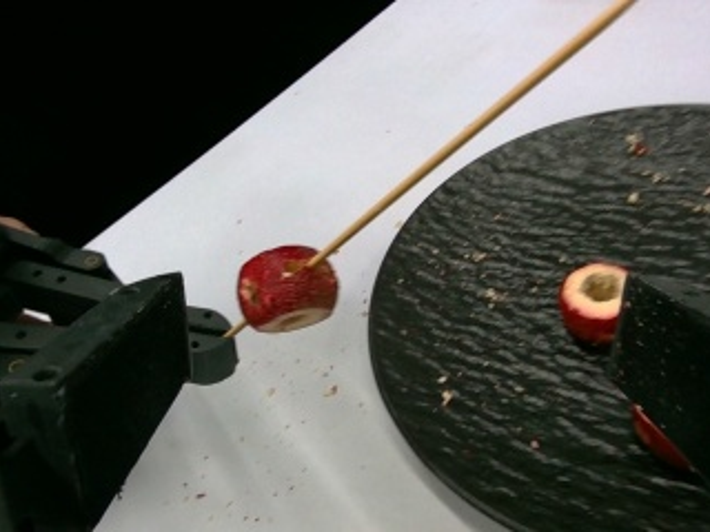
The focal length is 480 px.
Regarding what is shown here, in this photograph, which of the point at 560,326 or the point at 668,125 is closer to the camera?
the point at 560,326

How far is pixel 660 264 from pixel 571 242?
0.04m

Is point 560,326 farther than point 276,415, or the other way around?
point 276,415

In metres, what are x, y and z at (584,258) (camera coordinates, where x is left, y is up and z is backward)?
(-0.101, 0.003, -0.211)

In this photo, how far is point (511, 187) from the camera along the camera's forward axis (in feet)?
0.82

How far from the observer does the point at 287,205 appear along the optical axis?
0.36 meters

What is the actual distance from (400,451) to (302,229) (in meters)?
0.18

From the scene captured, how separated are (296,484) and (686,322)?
179 millimetres

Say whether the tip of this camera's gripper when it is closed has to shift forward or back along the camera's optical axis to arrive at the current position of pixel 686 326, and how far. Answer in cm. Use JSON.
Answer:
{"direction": "back", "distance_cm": 3.6}

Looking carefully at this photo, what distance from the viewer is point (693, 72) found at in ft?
0.88

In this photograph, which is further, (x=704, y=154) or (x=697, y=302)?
(x=704, y=154)

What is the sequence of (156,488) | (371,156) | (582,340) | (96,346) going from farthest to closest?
(371,156) → (156,488) → (582,340) → (96,346)

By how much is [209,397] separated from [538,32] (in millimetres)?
355

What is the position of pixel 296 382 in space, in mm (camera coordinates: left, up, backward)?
(30, -60, -249)

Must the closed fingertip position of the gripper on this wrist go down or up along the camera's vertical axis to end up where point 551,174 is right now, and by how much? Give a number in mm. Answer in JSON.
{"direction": "up", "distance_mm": 53}

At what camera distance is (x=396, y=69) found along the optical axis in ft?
1.42

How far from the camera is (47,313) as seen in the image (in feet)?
0.62

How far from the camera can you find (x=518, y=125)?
30.7 cm

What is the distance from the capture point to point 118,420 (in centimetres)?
7.1

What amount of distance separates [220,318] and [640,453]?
6.09 inches

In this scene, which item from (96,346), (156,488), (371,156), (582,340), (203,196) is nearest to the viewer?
(96,346)

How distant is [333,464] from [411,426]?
1.90 inches

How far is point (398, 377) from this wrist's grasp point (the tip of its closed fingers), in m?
0.10

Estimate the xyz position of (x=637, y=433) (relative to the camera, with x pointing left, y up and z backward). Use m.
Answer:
(-0.092, -0.055, -0.155)

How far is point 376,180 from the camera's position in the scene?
33.5cm

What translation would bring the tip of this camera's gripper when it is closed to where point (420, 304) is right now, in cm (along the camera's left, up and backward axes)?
(-2.1, -1.2, -11.3)

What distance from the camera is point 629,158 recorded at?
0.754 ft
